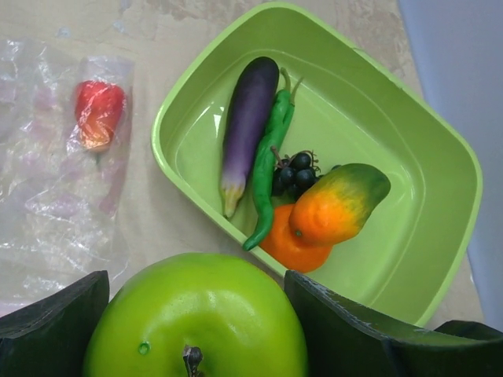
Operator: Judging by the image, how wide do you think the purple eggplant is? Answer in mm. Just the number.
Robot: 40
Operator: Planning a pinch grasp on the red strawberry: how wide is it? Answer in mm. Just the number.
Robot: 48
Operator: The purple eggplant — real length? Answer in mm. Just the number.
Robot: 180
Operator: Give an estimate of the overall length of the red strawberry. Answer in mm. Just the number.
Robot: 73
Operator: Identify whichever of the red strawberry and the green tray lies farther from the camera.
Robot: green tray
